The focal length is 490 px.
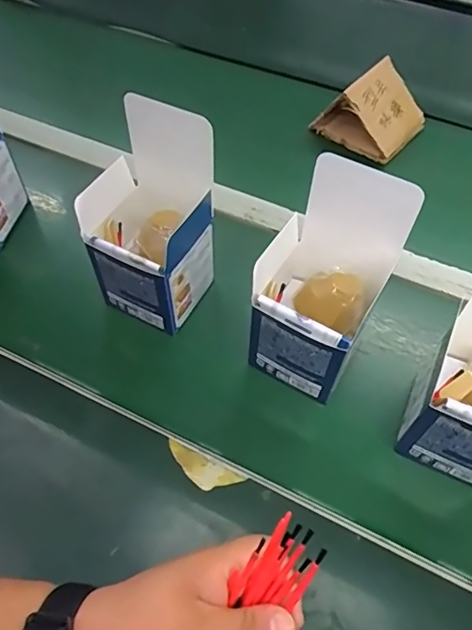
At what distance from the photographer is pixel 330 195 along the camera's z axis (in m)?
0.367

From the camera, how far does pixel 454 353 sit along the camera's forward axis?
387mm

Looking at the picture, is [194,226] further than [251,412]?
No

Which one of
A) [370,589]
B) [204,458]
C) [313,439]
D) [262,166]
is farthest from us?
[262,166]

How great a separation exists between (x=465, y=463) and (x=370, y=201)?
0.688 feet

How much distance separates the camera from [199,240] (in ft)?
1.417

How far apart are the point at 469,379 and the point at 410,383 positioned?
10.6 centimetres

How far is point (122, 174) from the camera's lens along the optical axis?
1.413ft

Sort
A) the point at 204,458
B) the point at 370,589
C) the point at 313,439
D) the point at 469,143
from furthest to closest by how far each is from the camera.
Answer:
the point at 469,143, the point at 313,439, the point at 204,458, the point at 370,589

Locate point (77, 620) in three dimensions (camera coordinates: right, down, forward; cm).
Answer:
(-8.9, 17.2, 27.7)

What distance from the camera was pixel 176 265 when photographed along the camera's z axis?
0.412 m

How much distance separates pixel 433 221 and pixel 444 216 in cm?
1.8

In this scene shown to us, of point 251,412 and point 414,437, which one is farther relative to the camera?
point 251,412

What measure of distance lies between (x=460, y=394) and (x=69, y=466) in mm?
313

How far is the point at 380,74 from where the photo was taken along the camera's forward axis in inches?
24.12

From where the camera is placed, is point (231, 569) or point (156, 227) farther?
point (156, 227)

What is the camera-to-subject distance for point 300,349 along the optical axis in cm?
39.0

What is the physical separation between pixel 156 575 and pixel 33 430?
0.599ft

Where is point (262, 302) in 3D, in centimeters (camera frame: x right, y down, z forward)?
(2.0, -1.0, 37.2)

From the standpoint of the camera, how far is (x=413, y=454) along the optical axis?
1.294 feet

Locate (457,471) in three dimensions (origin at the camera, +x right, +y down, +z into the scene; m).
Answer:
(0.175, 0.124, 0.387)

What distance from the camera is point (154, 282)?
409mm

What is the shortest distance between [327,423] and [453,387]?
0.425 feet
